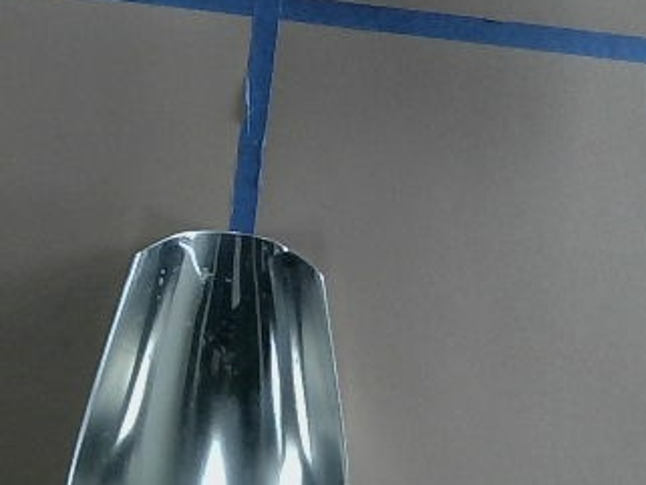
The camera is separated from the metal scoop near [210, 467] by 33 centimetres.
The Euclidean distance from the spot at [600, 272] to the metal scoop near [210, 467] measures 17 centimetres.
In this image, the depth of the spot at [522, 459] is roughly 37 centimetres.
